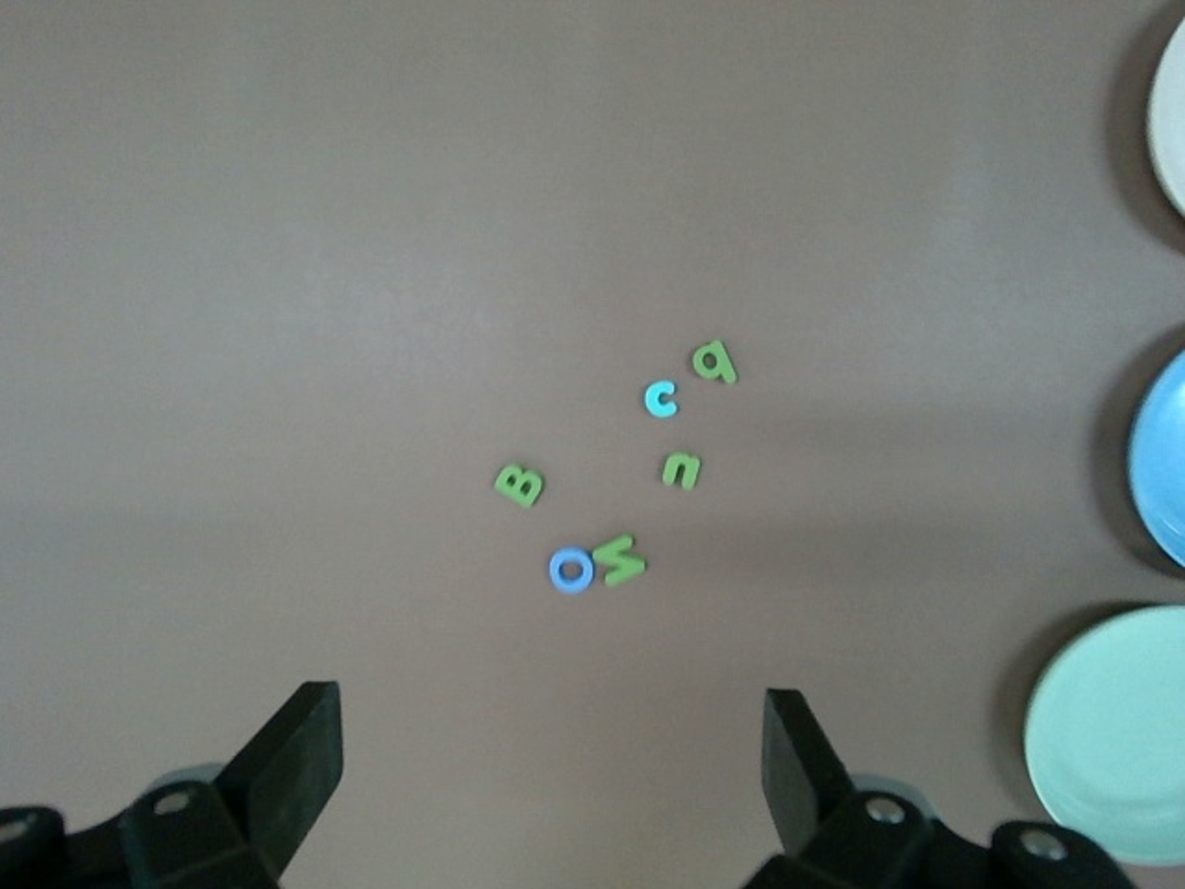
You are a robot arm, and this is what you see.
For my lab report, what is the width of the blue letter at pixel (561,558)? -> Approximately 3.3 cm.
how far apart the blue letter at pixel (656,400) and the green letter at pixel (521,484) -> 11.6 cm
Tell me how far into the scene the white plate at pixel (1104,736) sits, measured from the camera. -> About 54.3 cm from the camera.
